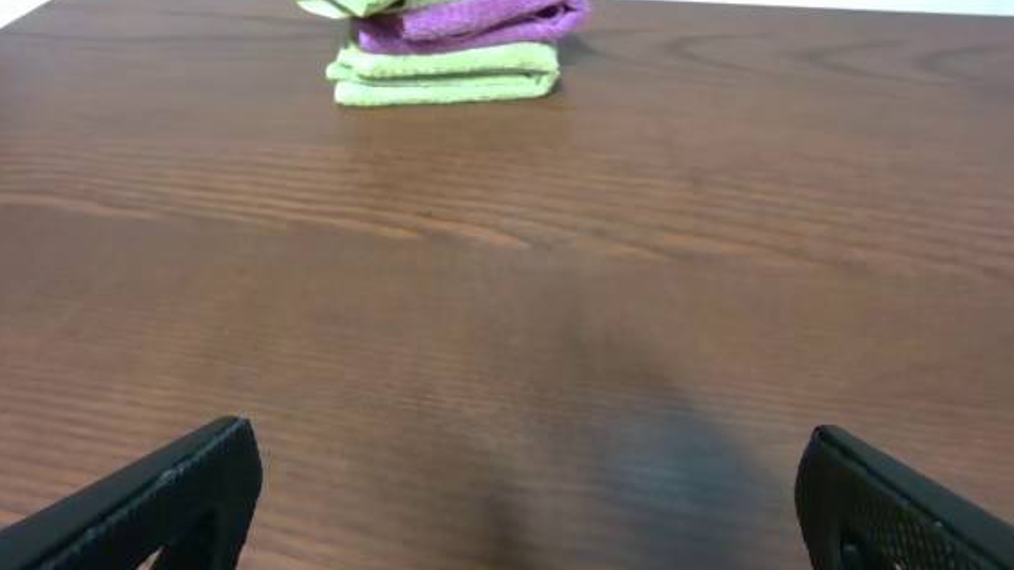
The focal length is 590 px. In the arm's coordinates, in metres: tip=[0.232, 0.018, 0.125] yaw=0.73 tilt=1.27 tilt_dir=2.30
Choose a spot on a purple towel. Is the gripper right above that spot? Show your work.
Purple towel: pixel (532, 13)
Where the gripper would land: below the picture
Gap right in the picture: about 0.005 m
Gap up in the picture: about 0.371 m
Picture right, in the arm's axes = (cos(yaw), sin(yaw)) = (cos(0.73), sin(0.73)) = (0.745, 0.667)
Picture up, in the arm's axes = (-sin(yaw), cos(yaw)) = (-0.667, 0.745)
Move = gap right * picture right + gap up * picture up = 0.005 * (0.745, 0.667) + 0.371 * (-0.667, 0.745) = (-0.244, 0.280) m
New position = tip + move = (0.232, 0.018) + (-0.244, 0.280) = (-0.012, 0.298) m
Length of the move = sqrt((-0.244)^2 + 0.280^2) = 0.371 m
Lined up (within 0.02 m)? 0.371 >= 0.02, so no
